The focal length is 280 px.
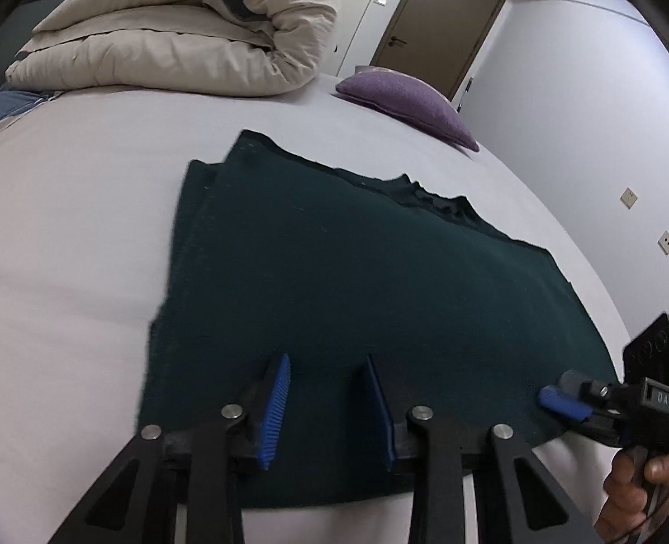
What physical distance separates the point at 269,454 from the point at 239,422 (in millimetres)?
13

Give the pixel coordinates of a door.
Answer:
(441, 28)

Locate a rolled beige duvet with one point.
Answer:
(179,33)

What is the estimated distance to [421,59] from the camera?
189.2 cm

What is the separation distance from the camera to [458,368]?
5.77 inches

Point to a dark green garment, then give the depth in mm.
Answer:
(347,291), 154 mm

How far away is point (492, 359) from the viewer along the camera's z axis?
0.524ft

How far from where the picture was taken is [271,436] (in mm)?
71

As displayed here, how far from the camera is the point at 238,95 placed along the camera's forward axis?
1.313ft

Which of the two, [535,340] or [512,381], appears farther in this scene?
[535,340]

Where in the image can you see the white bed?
(75,200)

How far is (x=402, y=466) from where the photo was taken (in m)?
0.060

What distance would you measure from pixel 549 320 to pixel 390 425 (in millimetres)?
257

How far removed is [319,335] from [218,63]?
486 millimetres

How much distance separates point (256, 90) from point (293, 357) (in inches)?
18.33

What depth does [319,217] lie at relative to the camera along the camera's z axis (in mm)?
185

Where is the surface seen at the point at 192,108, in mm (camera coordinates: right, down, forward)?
(-210, -249, 323)

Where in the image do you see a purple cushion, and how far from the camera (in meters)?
(406,101), 0.628 meters

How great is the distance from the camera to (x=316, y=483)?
0.297 feet

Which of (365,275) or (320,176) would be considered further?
(320,176)

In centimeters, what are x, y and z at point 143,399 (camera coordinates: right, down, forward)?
(-8.1, 5.3, 8.8)
